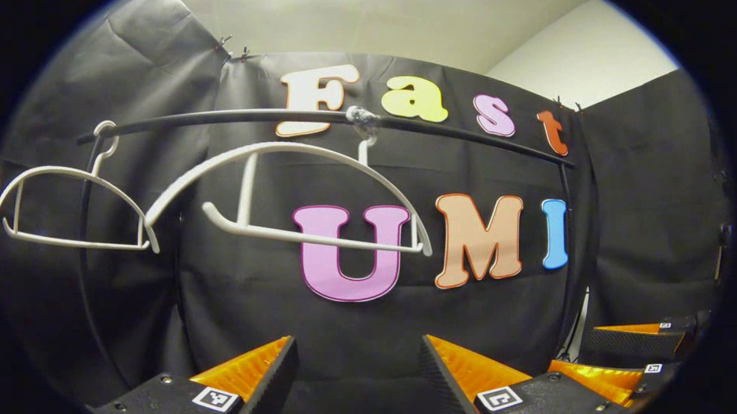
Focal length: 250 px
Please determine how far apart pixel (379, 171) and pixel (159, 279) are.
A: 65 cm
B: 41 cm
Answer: A
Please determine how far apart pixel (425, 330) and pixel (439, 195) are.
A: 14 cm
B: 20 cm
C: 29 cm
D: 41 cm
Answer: D
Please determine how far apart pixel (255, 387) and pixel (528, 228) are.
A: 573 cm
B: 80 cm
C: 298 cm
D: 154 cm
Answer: B
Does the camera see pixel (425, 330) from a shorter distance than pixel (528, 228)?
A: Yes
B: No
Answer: A
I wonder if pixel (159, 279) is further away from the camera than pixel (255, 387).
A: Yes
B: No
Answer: A
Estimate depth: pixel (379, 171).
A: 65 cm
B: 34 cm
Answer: A
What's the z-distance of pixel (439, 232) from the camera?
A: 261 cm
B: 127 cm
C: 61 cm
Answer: C
